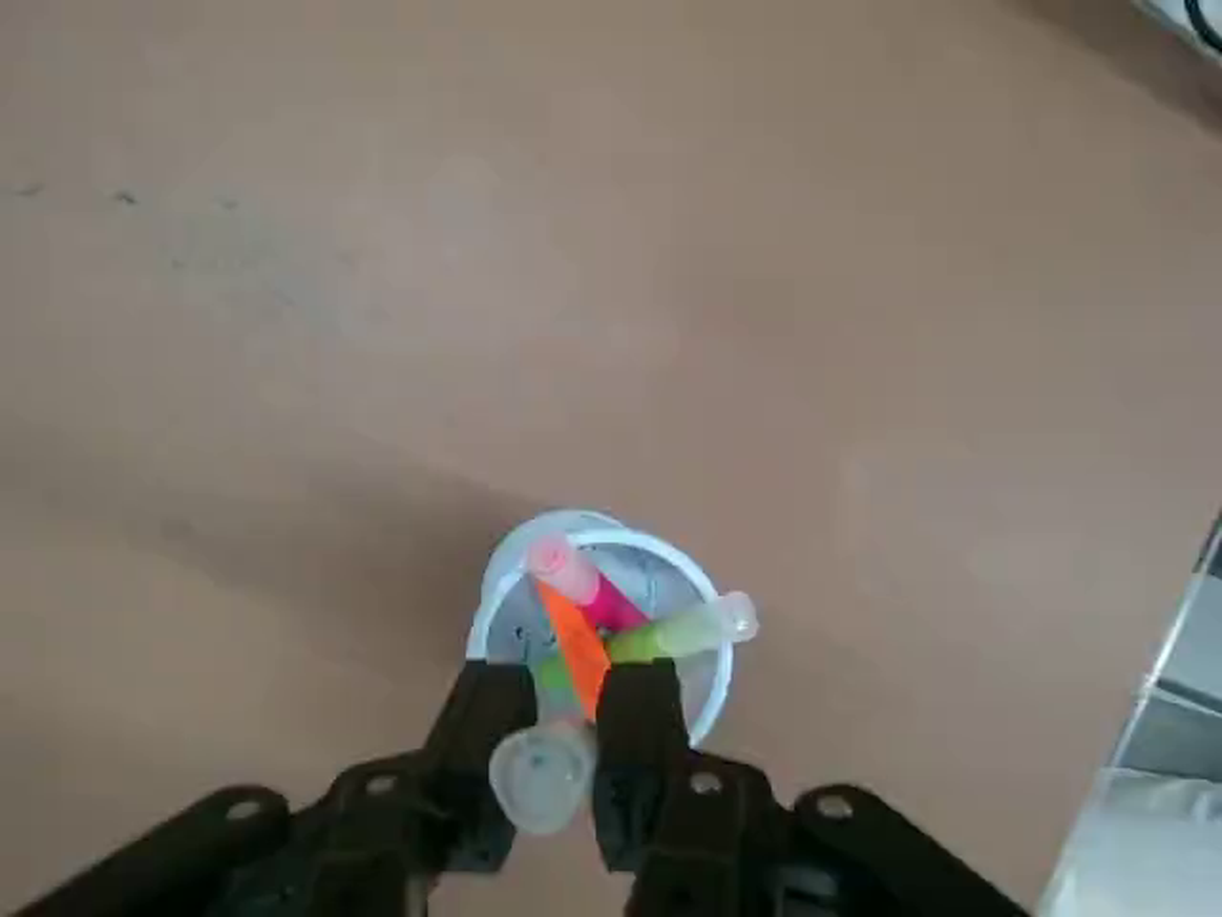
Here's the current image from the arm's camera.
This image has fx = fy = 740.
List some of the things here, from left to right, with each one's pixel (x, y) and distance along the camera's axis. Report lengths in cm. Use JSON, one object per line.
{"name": "white plastic cup", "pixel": [510, 623], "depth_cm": 25.6}
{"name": "pink marker", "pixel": [552, 560], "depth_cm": 23.4}
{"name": "green marker", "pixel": [732, 618], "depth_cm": 22.6}

